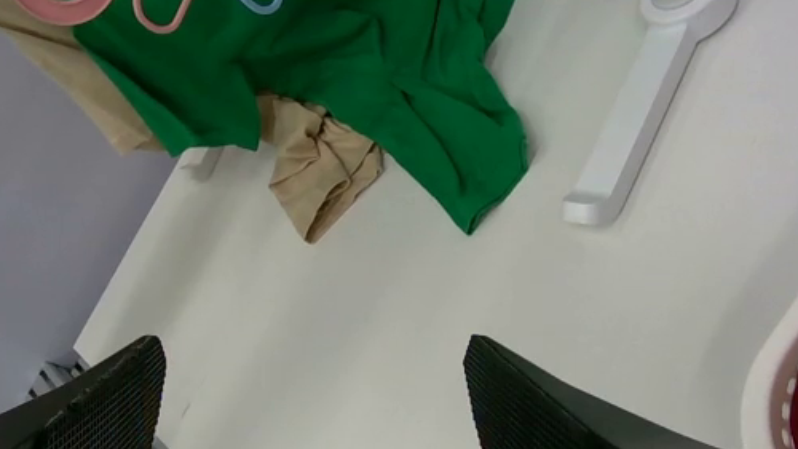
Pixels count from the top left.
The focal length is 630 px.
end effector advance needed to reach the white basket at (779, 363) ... 5.7 cm
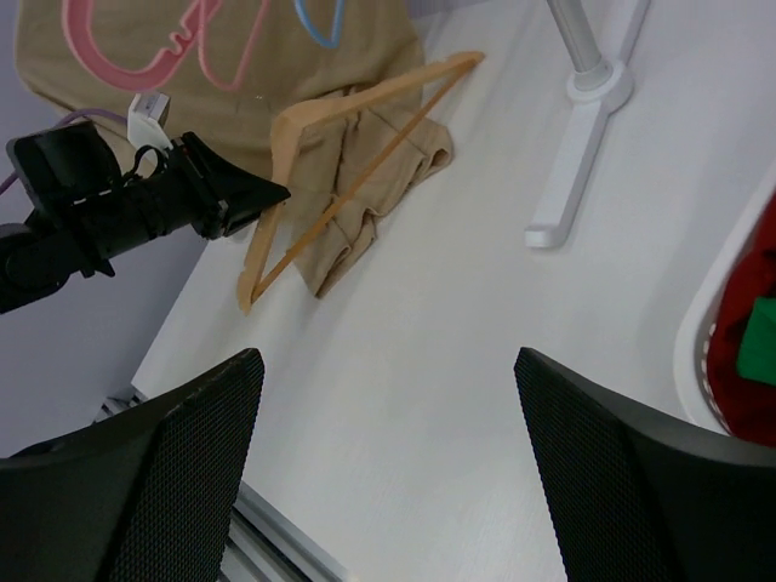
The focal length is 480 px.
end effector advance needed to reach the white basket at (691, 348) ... 6.4 cm
